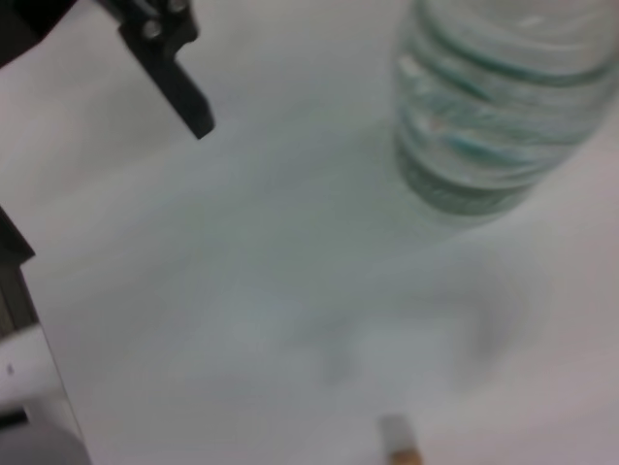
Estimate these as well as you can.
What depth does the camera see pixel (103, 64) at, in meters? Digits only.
0.30

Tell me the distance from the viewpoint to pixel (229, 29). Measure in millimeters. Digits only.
291

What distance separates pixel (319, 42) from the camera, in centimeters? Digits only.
28

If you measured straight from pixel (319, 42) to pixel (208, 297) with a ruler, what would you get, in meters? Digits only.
0.13

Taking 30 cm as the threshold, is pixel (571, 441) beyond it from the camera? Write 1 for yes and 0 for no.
0

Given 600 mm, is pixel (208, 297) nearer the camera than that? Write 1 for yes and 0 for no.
1

